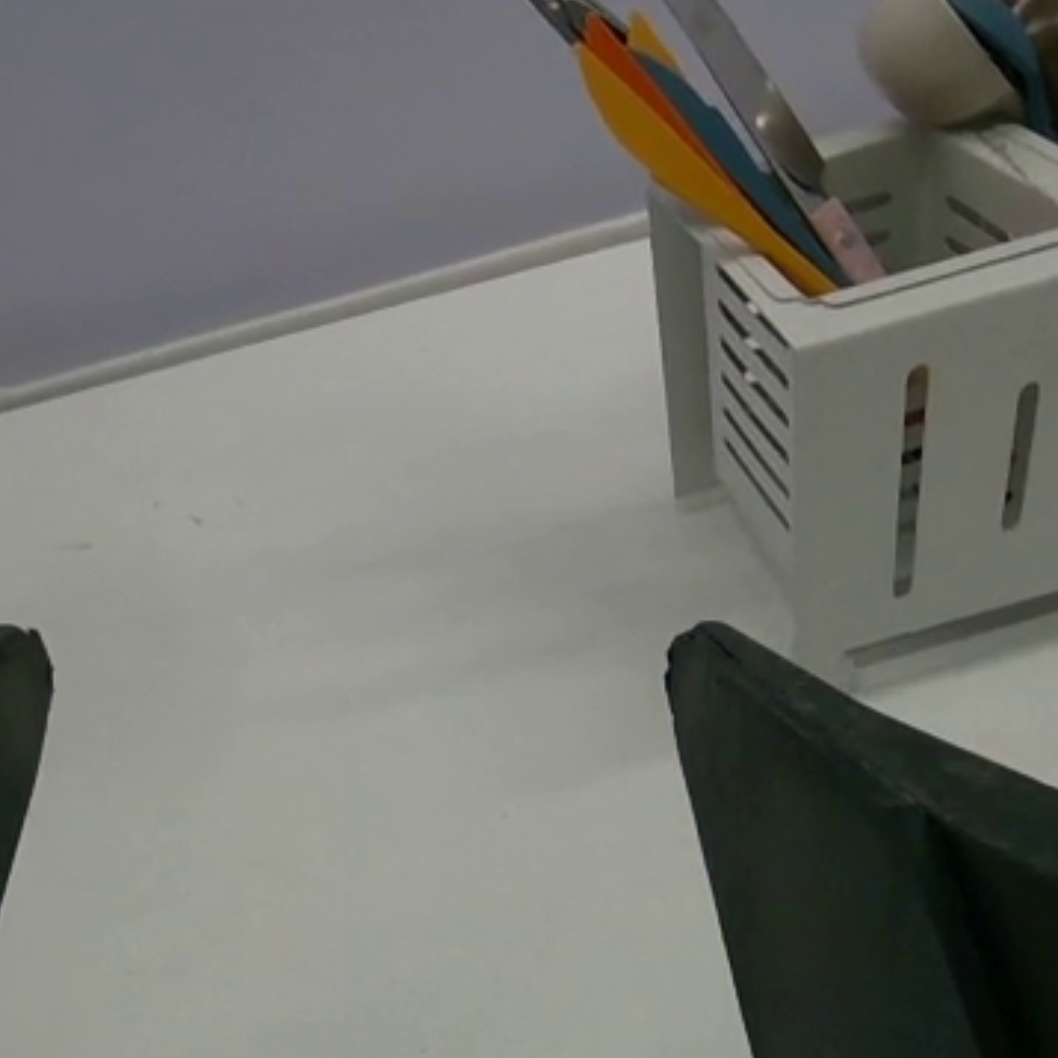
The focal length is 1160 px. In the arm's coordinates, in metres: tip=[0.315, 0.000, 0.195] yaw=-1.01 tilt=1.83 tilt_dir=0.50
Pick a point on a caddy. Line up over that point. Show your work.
Caddy: at (1012, 429)
Where the gripper would land: below the image
Offset right in the image ~ 0.148 m
Offset up in the image ~ 0.142 m
Image right, in the arm's axes = (cos(yaw), sin(yaw)) = (cos(-1.01), sin(-1.01)) = (0.532, -0.847)
Image up, in the arm's axes = (-sin(yaw), cos(yaw)) = (0.847, 0.532)
Move = offset right * image right + offset up * image up = 0.148 * (0.532, -0.847) + 0.142 * (0.847, 0.532) = (0.199, -0.050) m
New position = tip + move = (0.315, 0.000) + (0.199, -0.050) = (0.514, -0.050) m
Distance to move = sqrt(0.199**2 + (-0.050)**2) = 0.205 m
Lined up already (within 0.02 m)? 0.205 >= 0.02, so no
